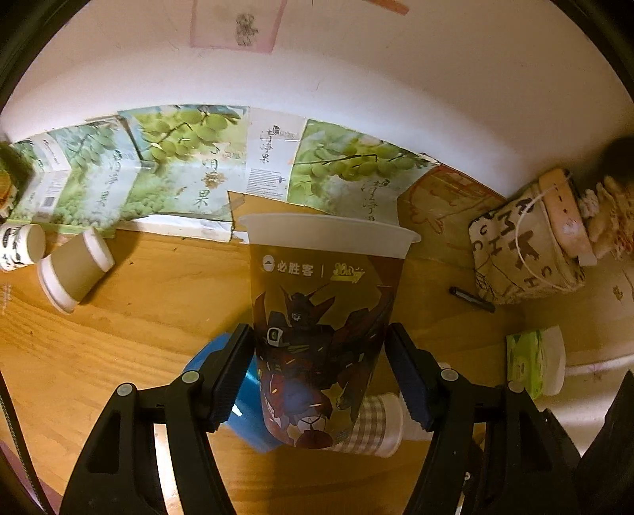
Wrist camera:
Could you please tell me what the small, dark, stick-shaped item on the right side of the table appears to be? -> It appears to be a black pen or marker, or possibly just its cap.
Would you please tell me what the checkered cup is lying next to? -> The checkered cup is lying next to a round blue object, behind the item held by the gripper.
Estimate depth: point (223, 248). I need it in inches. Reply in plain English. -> It's roughly 9.9 inches from the lens.
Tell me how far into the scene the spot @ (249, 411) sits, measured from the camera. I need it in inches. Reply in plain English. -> 6.3 inches, roughly.
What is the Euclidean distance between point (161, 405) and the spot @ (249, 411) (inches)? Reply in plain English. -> Roughly 4.7 inches.
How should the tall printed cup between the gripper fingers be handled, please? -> Please hold it with a gentle, even grip on its sides, since its thin walls could be crushed if squeezed too hard.
